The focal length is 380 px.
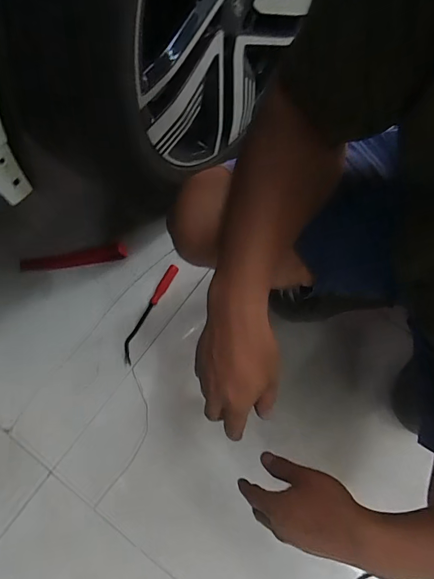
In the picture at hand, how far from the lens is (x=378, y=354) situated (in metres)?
0.74

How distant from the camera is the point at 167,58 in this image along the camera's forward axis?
0.52 m

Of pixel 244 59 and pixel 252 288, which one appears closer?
pixel 252 288

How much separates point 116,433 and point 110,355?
0.15 m

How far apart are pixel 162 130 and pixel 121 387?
1.525ft

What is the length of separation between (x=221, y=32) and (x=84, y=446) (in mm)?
731

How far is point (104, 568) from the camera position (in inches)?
23.77

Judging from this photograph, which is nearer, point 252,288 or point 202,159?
point 252,288

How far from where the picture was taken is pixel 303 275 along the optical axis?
0.45 metres

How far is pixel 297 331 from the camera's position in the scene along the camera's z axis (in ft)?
2.48

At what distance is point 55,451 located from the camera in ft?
2.17

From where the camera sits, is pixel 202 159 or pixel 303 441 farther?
pixel 202 159

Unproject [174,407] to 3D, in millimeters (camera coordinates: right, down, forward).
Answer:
(-80, 222, 707)

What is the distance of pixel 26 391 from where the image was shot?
70.6 cm

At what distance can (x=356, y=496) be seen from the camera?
0.63m

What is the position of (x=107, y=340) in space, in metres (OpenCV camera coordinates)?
(-0.220, 0.103, 0.752)

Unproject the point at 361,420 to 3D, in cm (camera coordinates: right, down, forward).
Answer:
(26.4, 24.1, 68.9)

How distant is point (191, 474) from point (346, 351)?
0.37 metres

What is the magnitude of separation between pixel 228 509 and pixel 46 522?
1.000ft

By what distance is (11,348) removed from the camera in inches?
28.84

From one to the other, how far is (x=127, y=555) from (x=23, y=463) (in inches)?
9.40
